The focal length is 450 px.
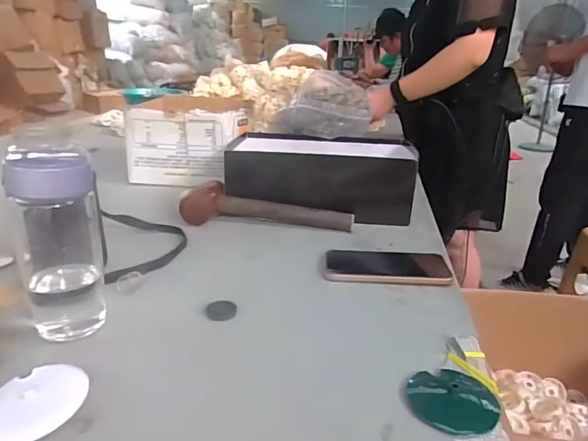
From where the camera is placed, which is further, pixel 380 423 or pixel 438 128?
pixel 438 128

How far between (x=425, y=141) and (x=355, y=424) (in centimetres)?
98.7

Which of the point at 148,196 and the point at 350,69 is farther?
the point at 350,69

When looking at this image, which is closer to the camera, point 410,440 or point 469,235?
point 410,440

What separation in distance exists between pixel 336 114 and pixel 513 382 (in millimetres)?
785

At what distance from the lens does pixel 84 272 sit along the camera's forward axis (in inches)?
18.51

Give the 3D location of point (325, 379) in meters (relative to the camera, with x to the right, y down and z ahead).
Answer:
(0.030, 0.151, 0.428)

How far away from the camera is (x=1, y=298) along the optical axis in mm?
516

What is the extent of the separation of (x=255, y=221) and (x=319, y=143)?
245 millimetres

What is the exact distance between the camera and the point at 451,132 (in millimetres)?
1132

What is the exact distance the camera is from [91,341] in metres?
0.458

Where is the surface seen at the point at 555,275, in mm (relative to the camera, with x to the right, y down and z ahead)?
(967, 201, 1614)

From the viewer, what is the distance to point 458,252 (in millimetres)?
1294

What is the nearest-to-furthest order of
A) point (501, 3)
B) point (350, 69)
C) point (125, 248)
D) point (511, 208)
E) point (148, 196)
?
point (125, 248), point (148, 196), point (501, 3), point (511, 208), point (350, 69)

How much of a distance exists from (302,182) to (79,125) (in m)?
0.984

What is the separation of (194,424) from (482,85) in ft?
3.364

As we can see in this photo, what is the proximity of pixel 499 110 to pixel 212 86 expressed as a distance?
2.880 feet

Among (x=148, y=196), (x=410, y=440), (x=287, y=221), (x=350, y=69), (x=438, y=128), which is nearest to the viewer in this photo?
(x=410, y=440)

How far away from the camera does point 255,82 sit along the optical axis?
145.1cm

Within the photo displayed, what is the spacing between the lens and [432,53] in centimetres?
110.2

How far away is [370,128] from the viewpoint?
1.614 m

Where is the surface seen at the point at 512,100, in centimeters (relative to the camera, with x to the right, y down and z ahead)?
(56.4, -30.9, 113.4)

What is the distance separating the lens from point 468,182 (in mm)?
1167
